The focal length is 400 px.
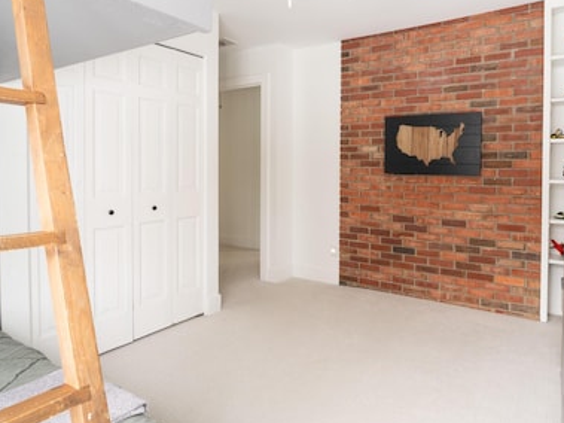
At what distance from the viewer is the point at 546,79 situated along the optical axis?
2866mm

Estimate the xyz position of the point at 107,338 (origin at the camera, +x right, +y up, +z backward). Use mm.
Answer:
(-1142, -833, -2923)

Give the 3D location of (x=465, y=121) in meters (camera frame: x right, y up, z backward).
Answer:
(1.60, 0.79, -3.32)

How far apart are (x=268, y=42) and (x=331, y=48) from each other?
663 millimetres

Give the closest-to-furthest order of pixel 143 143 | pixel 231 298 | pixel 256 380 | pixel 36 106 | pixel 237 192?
1. pixel 36 106
2. pixel 256 380
3. pixel 143 143
4. pixel 231 298
5. pixel 237 192

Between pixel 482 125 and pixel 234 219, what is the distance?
13.8 ft

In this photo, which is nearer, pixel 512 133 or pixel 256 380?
pixel 256 380

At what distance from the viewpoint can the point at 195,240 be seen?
3442 mm

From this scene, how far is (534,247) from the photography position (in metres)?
3.11

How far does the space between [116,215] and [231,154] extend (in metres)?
3.84

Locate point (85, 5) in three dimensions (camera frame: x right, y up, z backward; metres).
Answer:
(-0.49, 0.52, -1.02)

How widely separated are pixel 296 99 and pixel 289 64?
38 centimetres

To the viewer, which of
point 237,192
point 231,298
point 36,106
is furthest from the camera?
point 237,192

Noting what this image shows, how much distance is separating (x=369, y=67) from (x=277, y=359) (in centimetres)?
281

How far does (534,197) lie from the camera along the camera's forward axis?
121 inches

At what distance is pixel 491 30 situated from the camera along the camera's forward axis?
3.10m

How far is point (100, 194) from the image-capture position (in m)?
2.82

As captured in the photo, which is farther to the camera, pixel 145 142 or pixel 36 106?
pixel 145 142

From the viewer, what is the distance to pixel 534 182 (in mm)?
3059

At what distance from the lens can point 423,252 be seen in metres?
3.71

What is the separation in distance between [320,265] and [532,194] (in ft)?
7.28

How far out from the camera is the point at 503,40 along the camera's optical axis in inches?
121

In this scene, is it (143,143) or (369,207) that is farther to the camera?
(369,207)
